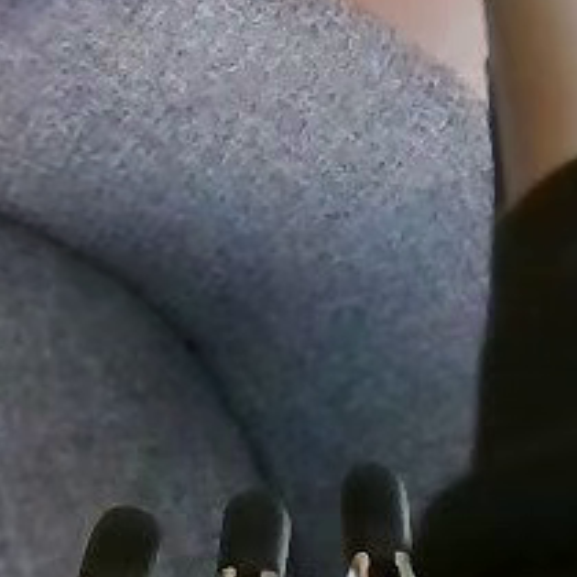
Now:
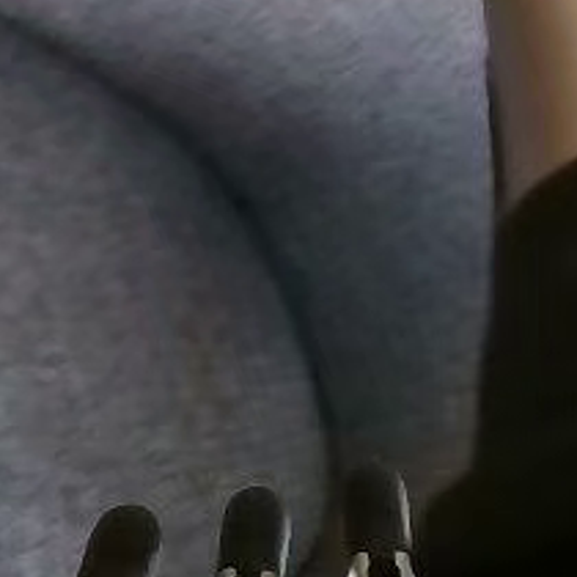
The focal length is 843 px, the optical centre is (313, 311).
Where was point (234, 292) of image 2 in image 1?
[194, 445]
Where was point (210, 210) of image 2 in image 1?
[166, 362]
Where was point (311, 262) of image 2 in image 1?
[271, 405]
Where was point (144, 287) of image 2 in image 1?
[99, 454]
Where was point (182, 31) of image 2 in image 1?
[133, 195]
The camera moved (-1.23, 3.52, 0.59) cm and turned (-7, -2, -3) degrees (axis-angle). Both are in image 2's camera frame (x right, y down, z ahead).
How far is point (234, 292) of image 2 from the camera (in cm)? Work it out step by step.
Same point in image 1: (194, 445)
Lens distortion: small
Corrected for the turn = (194, 445) rotated by (7, 2, 3) degrees = (221, 335)
Parallax in y = 335 - 292 = 43 px
Pixels from centre = 335 - 311 = 24 px
Depth = (focal length × move down - pixels from centre × move ahead) / parallax = (843 × 3.52 - 24 × 0.59) / 43 = (2967.36 - 14.16) / 43 = 2953.2 / 43 = 68.7 cm
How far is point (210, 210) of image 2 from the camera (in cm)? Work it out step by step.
Same point in image 1: (166, 362)
Lens distortion: small
Corrected for the turn = (166, 362) rotated by (7, 2, 3) degrees = (196, 252)
Parallax in y = 252 - 210 = 42 px
Pixels from centre = 252 - 311 = -59 px
Depth = (focal length × move down - pixels from centre × move ahead) / parallax = (843 × 3.52 - (-59) × 0.59) / 42 = (2967.36 - (-34.81)) / 42 = 3002.17 / 42 = 71.5 cm
